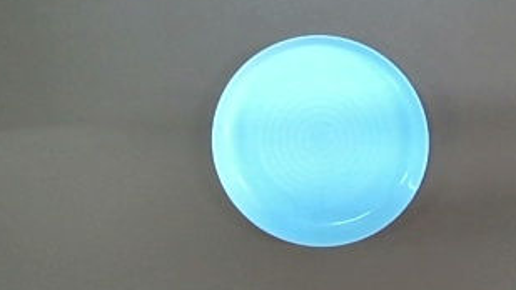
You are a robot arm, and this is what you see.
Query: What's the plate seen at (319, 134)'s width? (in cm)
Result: 18.5 cm
